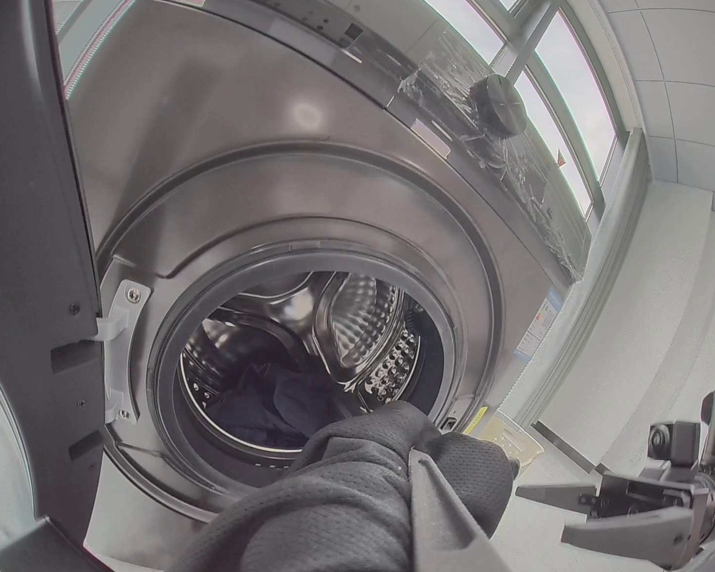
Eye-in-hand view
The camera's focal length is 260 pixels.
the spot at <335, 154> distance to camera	16.8 cm
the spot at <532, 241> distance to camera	24.6 cm
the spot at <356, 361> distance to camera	59.2 cm
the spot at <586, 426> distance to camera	137.6 cm
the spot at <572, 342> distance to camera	149.5 cm
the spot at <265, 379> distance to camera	38.9 cm
